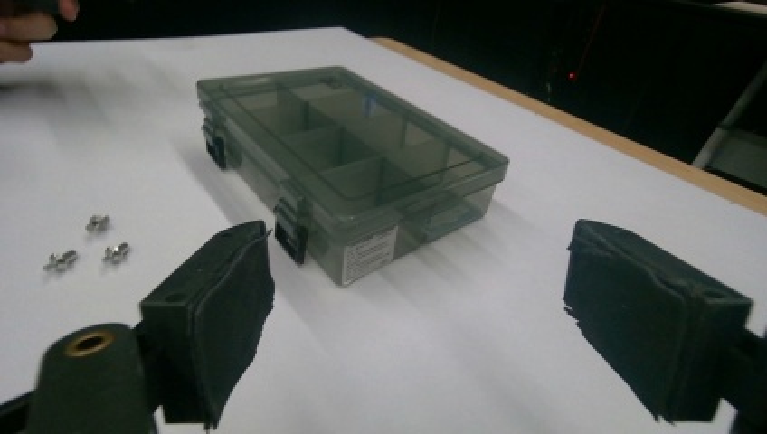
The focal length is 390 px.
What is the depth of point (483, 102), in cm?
46.9
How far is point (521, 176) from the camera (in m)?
0.34
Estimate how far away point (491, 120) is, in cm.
42.7
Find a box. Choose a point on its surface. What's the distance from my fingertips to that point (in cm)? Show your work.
Where the fingertips would meet: pixel (413, 239), depth ≈ 11.2 cm
Box: pixel (371, 178), depth ≈ 23.7 cm
Ahead = object depth - fingertip depth = 23.7 - 11.2 = 12.5 cm
Right of the fingertips ≈ -1.5 cm
Down from the fingertips ≈ -3.0 cm
Straight-line distance = √(ahead² + right² + down²) = √(12.5² + (-1.5)² + (-3.0)²) = 12.9 cm
